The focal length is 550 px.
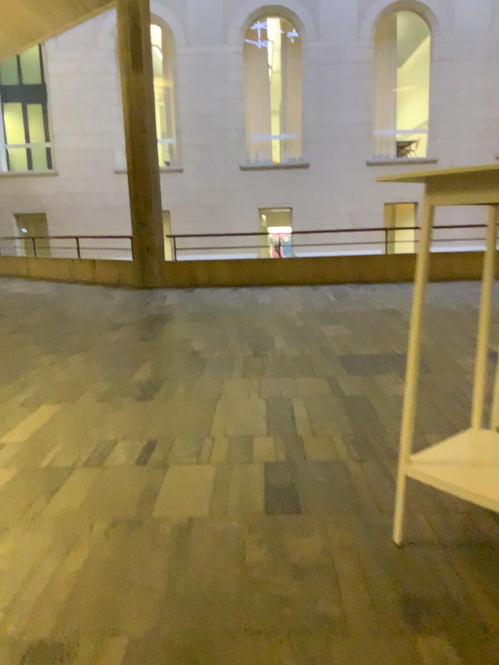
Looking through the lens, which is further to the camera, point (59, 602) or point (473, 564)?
point (473, 564)

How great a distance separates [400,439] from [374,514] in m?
0.42

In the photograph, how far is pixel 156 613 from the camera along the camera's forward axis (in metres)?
1.54

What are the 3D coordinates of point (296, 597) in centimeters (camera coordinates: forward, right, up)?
(158, 14, -78)

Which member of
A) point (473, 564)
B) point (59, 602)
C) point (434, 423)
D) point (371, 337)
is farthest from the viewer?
point (371, 337)

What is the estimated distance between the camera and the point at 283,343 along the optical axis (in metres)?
4.85

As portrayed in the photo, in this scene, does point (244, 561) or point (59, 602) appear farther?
point (244, 561)

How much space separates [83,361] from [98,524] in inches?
103

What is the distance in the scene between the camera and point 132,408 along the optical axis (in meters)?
3.28

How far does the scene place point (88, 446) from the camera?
272 centimetres

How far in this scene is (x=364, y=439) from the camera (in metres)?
2.70

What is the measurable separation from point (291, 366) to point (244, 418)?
1.11 m

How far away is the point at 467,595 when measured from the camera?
61.8 inches

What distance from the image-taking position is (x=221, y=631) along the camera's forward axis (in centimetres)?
147

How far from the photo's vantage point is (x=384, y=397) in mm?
3305

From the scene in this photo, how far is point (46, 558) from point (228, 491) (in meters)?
0.72

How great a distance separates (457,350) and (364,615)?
2.98 metres

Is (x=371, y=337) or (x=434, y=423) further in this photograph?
(x=371, y=337)

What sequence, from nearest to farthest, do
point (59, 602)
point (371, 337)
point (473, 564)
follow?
point (59, 602), point (473, 564), point (371, 337)

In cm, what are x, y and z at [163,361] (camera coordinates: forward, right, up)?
(438, -67, -29)

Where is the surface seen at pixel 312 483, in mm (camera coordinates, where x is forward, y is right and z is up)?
(2271, 262, -652)

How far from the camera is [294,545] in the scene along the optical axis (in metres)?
1.83

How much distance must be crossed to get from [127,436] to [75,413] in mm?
551
